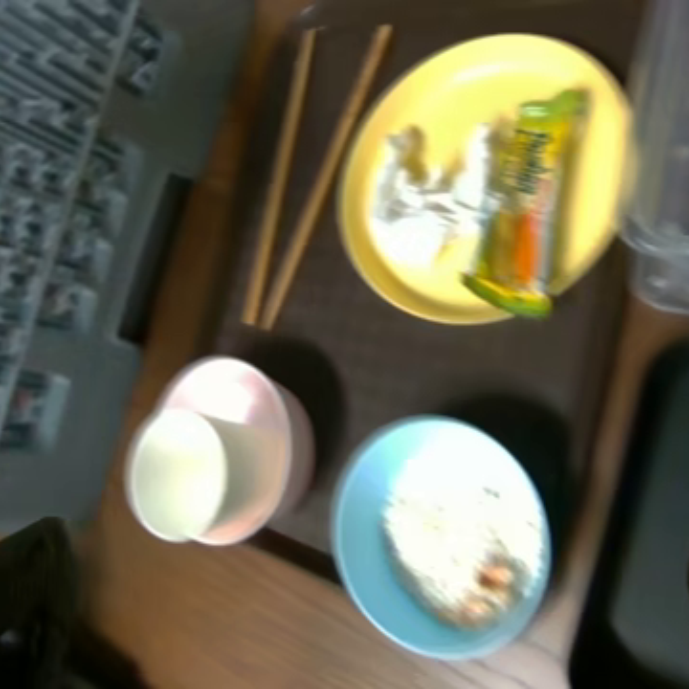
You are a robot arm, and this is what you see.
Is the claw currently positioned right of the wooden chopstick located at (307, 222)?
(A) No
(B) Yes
(B) Yes
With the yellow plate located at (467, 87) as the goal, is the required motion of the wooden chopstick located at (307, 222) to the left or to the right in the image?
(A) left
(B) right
(B) right
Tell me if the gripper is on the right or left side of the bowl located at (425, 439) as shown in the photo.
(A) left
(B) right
(A) left
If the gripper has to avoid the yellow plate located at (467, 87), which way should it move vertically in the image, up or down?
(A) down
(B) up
(A) down
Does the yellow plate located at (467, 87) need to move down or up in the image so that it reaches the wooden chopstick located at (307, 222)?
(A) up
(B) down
(B) down
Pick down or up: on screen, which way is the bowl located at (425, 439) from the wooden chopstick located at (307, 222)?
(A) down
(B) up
(A) down
